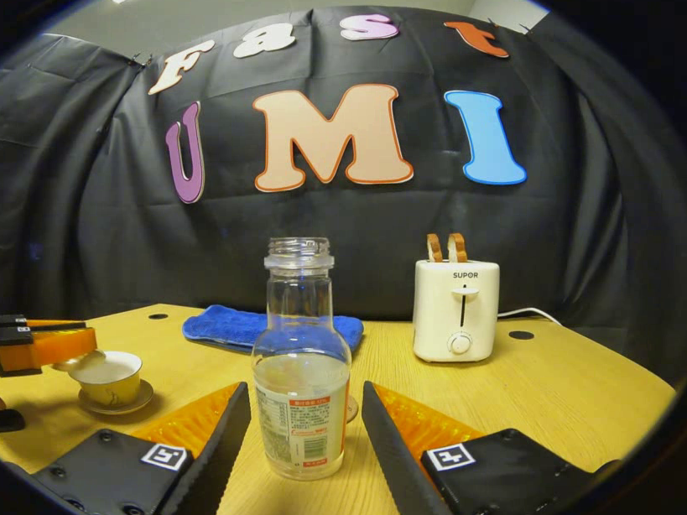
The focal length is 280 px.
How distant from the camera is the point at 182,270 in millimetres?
693

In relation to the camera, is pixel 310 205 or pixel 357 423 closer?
pixel 357 423

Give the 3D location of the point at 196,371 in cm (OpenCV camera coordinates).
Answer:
(-20.7, 18.6, 30.8)

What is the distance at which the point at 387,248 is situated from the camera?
585 millimetres

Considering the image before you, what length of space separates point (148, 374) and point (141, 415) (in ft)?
0.390

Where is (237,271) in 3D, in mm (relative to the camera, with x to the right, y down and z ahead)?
(-277, 40, 663)

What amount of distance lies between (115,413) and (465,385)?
408 mm

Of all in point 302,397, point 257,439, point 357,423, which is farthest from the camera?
point 357,423

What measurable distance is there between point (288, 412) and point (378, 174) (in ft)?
1.811

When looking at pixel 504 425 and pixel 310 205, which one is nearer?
pixel 504 425

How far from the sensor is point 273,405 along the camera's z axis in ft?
0.400

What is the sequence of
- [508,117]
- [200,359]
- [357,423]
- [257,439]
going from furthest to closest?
1. [508,117]
2. [200,359]
3. [357,423]
4. [257,439]

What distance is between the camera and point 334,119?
568 mm

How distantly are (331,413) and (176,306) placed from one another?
0.790m

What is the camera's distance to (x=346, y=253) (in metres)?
0.601

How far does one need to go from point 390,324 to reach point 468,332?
0.909 ft

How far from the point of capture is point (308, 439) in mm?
123

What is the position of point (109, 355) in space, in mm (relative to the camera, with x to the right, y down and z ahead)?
(-261, 123, 194)

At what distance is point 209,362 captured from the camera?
0.347 m

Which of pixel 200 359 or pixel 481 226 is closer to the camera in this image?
pixel 200 359

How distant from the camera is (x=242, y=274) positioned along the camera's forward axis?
663 millimetres

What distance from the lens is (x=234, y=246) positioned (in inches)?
25.76

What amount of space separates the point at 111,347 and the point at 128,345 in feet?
0.124
